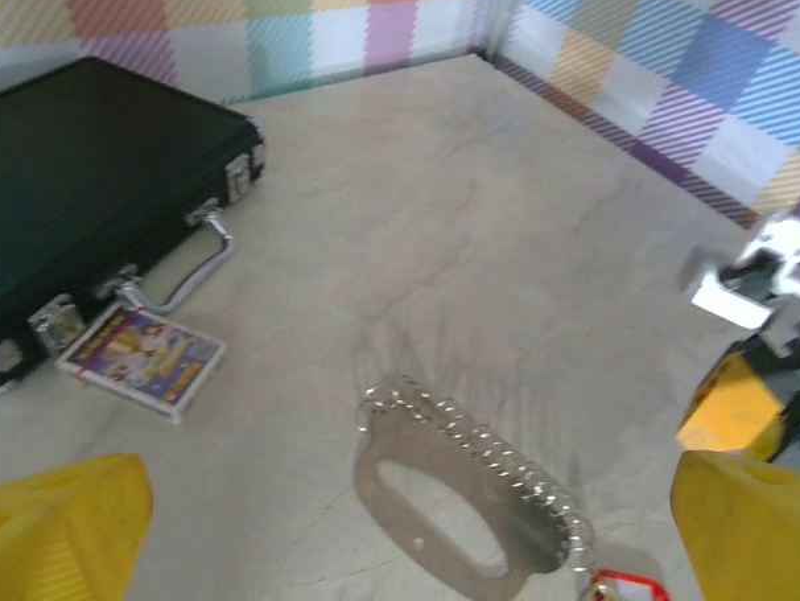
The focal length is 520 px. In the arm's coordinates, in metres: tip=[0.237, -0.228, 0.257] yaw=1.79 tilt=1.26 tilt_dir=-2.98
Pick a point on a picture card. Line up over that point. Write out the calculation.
Picture card: at (137, 353)
Where the gripper would land: below the picture
Offset right in the picture: about -0.145 m
Offset up in the picture: about 0.176 m
Picture right, in the arm's axes = (cos(yaw), sin(yaw)) = (cos(1.79), sin(1.79)) = (-0.217, 0.976)
Picture up, in the arm's axes = (-sin(yaw), cos(yaw)) = (-0.976, -0.217)
Move = offset right * picture right + offset up * picture up = -0.145 * (-0.217, 0.976) + 0.176 * (-0.976, -0.217) = (-0.140, -0.180) m
Goal = tip + move = (0.237, -0.228) + (-0.140, -0.180) = (0.097, -0.408) m
Distance to move = sqrt((-0.140)^2 + (-0.180)^2) = 0.228 m
Lined up to begin with (within 0.02 m)? 0.228 >= 0.02, so no
